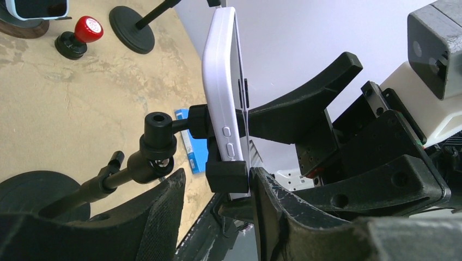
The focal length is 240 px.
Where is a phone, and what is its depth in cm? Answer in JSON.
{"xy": [26, 13], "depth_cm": 29.5}
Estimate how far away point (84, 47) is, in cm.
39.1
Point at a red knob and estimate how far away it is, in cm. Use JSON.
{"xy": [89, 32], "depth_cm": 35.2}
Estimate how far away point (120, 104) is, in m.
0.45
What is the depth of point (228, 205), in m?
0.16
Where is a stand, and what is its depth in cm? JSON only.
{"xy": [133, 32], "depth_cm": 52.2}
